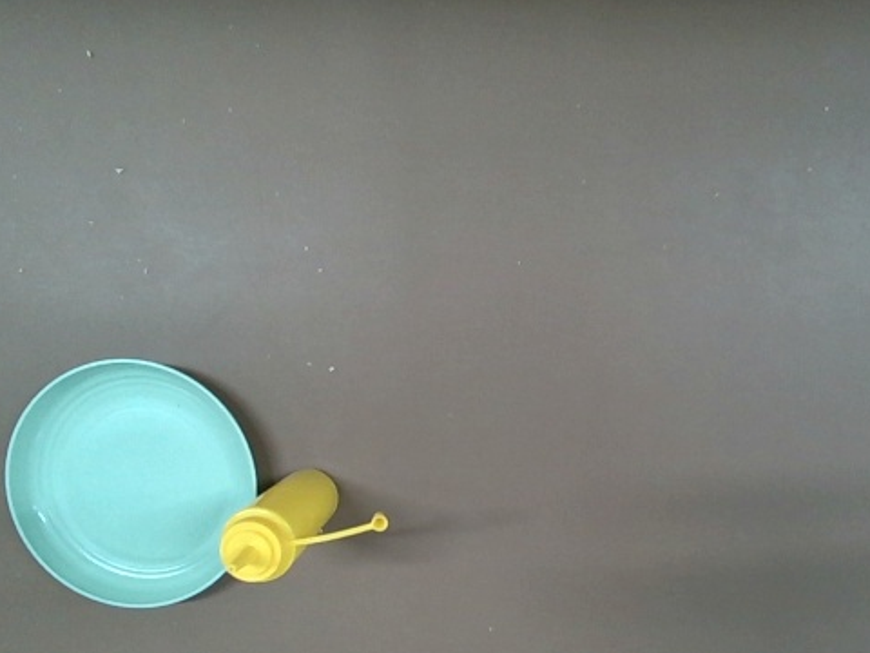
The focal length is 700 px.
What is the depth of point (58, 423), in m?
0.553
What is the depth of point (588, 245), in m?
0.540
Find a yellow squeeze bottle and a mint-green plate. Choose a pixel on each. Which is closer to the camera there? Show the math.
Yellow squeeze bottle: pixel (270, 532), depth ≈ 41.8 cm
Mint-green plate: pixel (129, 472), depth ≈ 56.3 cm
Compare the depths: 41.8 < 56.3
Closer to the camera: yellow squeeze bottle
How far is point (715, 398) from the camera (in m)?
0.552
